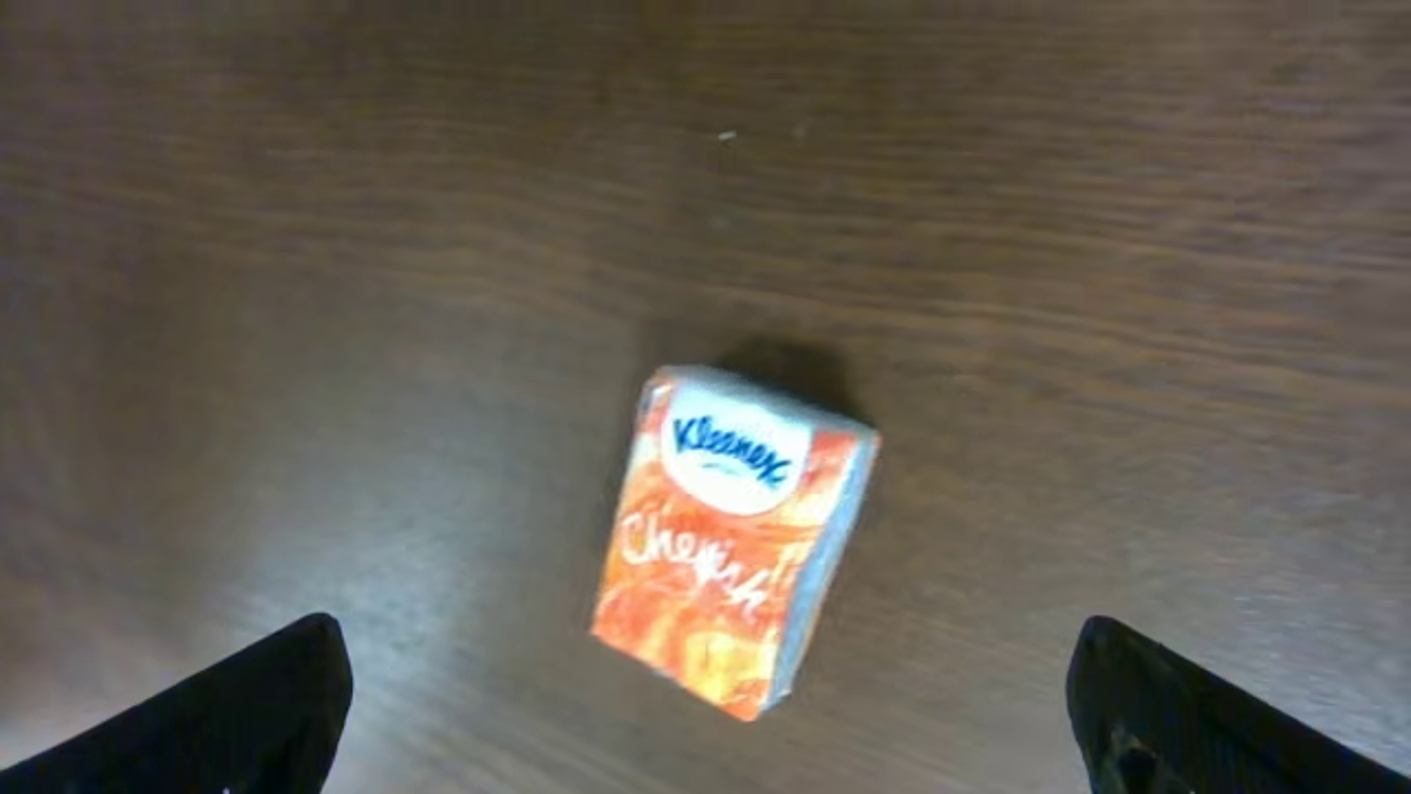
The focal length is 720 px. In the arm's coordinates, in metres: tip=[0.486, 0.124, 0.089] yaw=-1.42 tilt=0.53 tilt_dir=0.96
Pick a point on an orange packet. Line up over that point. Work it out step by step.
Orange packet: pixel (746, 464)
Where the gripper would land: (822, 533)
Gap right in the image: about -0.017 m
Gap up in the image: about 0.015 m
Image right, in the arm's axes = (cos(yaw), sin(yaw)) = (cos(-1.42), sin(-1.42)) = (0.150, -0.989)
Image up, in the arm's axes = (-sin(yaw), cos(yaw)) = (0.989, 0.150)
Move = gap right * image right + gap up * image up = -0.017 * (0.150, -0.989) + 0.015 * (0.989, 0.150) = (0.012, 0.019) m
New position = tip + move = (0.486, 0.124) + (0.012, 0.019) = (0.498, 0.143) m
Length of the move = sqrt(0.012^2 + 0.019^2) = 0.022 m
Lined up before moving (within 0.02 m)? 0.022 >= 0.02, so no
